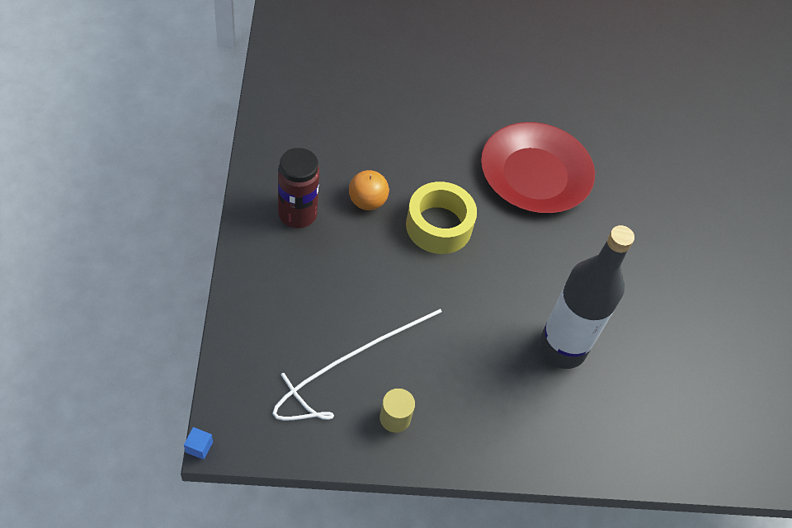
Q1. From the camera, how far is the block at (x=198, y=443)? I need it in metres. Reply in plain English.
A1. Depth: 1.27 m.

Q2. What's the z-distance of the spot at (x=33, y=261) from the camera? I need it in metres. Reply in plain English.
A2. Depth: 2.15 m.

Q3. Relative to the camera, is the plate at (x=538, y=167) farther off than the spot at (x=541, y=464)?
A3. yes

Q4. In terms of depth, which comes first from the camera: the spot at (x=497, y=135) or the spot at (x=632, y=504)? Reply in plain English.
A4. The spot at (x=632, y=504) is nearer.

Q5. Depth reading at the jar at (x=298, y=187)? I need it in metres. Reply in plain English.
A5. I'd say 1.41 m.

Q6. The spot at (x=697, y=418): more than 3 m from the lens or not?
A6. no

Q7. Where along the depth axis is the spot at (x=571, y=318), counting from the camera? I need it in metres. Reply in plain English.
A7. Somewhere near 1.31 m.

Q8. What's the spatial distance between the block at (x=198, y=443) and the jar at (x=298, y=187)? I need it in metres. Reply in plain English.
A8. I get 0.40 m.

